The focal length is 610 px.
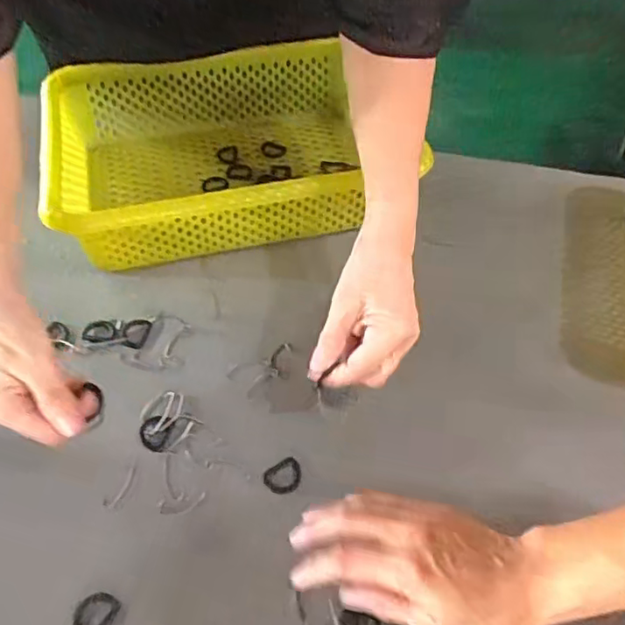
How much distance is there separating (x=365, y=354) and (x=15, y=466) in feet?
0.908

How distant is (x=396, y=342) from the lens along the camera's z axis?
43.9 centimetres

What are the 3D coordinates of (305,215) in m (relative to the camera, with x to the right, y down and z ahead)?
(-0.006, -0.093, 0.588)

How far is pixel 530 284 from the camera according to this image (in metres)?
0.632

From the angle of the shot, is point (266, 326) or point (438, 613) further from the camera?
point (266, 326)

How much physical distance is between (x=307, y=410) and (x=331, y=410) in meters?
0.019

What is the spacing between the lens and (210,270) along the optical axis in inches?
23.12

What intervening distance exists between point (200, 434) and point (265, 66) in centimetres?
44.0

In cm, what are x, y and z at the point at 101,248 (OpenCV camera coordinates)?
(-19.0, -5.8, 54.9)

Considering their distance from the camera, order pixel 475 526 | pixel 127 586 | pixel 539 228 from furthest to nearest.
pixel 539 228
pixel 127 586
pixel 475 526

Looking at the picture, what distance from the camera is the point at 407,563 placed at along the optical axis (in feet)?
1.131

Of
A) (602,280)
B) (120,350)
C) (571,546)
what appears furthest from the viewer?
(602,280)

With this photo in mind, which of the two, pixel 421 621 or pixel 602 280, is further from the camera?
pixel 602 280

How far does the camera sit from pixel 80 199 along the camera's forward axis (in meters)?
0.648

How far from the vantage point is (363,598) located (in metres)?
0.358

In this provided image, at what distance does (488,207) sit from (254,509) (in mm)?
425

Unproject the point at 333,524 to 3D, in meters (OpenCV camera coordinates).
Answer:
(0.013, 0.130, 0.374)

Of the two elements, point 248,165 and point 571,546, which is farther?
point 248,165

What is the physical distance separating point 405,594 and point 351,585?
0.032 metres

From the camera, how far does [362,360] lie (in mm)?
440

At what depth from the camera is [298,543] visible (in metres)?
0.393

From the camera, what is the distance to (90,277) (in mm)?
576
